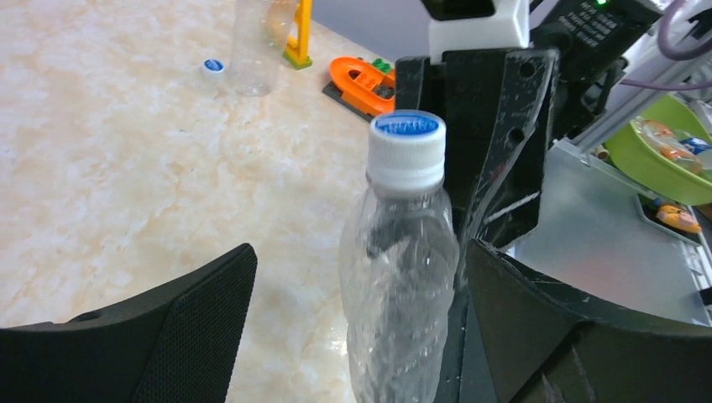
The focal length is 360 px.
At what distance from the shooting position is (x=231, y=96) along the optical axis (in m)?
0.50

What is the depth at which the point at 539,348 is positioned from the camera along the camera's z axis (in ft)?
0.29

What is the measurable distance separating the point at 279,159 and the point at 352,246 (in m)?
0.33

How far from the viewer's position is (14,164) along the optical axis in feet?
1.13

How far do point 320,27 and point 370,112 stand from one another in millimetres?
241

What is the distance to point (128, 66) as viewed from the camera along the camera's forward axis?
46.2 cm

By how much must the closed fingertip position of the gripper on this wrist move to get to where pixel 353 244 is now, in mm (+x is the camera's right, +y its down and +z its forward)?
(-4, 0, 17)

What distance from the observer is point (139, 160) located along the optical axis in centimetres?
39.5

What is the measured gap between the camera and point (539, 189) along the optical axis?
0.20 metres

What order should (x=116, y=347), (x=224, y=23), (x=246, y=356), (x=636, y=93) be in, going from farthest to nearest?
(x=636, y=93)
(x=224, y=23)
(x=246, y=356)
(x=116, y=347)

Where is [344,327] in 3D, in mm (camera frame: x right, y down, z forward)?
(-18, 131, 378)

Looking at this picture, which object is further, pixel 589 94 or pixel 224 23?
pixel 224 23

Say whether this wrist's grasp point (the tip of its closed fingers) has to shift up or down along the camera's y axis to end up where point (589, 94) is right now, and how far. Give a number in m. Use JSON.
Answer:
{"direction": "up", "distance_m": 0.107}

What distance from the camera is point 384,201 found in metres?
0.15

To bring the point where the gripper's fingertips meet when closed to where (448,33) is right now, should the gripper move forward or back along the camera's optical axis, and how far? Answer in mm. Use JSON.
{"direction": "forward", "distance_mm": 64}

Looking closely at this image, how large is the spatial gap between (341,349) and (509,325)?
288 millimetres

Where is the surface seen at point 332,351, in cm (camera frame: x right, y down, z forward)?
(-3.0, 14.9, 35.9)

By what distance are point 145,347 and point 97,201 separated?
14.24 inches

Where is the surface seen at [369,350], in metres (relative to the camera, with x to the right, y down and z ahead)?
(0.004, 0.077, 0.187)

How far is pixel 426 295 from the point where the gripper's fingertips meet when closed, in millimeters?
41

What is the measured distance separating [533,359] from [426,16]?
0.70 m

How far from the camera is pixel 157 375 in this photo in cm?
7.4

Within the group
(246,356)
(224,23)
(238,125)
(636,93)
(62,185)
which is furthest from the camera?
(636,93)

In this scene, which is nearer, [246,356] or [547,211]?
[246,356]

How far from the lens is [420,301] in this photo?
16.6cm

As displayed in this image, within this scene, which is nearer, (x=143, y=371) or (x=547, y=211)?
(x=143, y=371)

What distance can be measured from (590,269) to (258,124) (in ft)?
1.80
